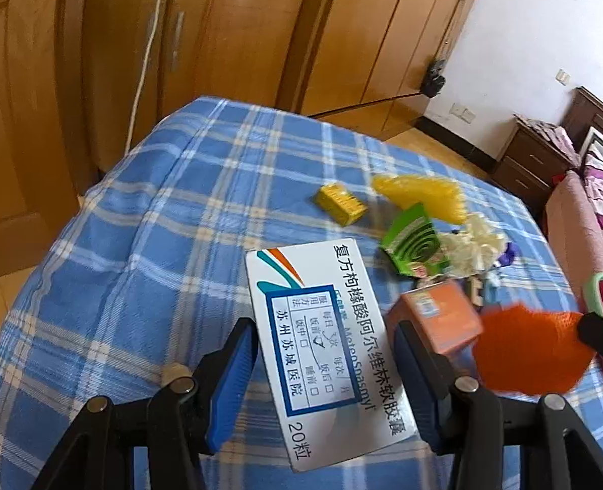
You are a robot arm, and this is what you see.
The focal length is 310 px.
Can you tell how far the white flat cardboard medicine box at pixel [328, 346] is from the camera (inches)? It's 4.3 in away.
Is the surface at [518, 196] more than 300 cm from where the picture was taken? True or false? False.
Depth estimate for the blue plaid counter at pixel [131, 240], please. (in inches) Close to 8.1 in.
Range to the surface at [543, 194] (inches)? 58.3 in.
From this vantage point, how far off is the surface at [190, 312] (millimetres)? About 186 mm.
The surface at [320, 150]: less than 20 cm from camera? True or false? False.
